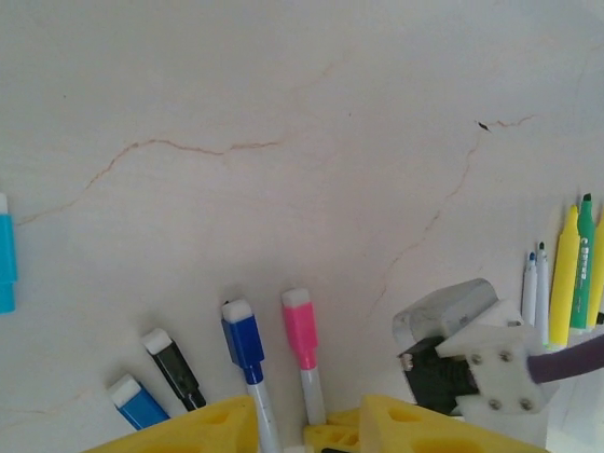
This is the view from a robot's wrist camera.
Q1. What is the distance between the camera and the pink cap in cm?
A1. 21.2 cm

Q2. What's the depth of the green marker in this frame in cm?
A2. 36.5 cm

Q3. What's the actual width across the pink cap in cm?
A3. 1.5 cm

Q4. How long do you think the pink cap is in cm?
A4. 4.1 cm

